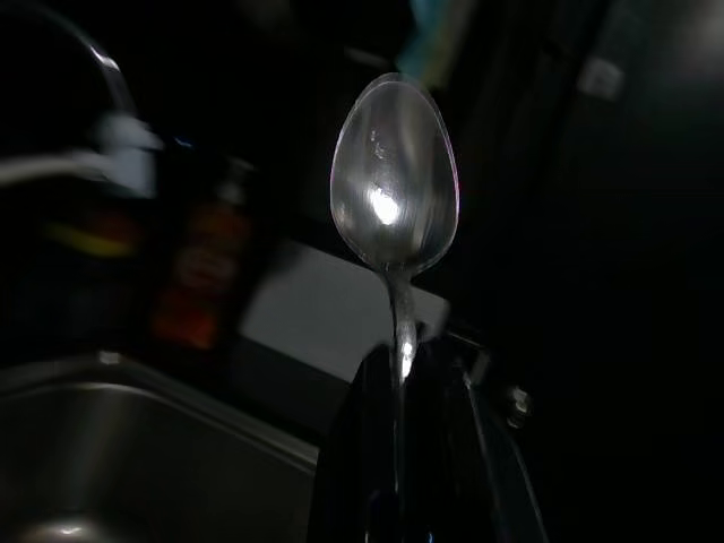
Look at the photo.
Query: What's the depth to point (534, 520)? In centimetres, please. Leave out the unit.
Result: 6.9
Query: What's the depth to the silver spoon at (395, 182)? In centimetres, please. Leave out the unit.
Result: 14.0
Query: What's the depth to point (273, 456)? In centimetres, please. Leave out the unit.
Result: 50.7
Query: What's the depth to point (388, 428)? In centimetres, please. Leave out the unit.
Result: 7.6
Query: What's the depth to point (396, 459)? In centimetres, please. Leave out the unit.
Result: 7.3
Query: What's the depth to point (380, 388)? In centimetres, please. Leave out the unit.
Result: 8.4
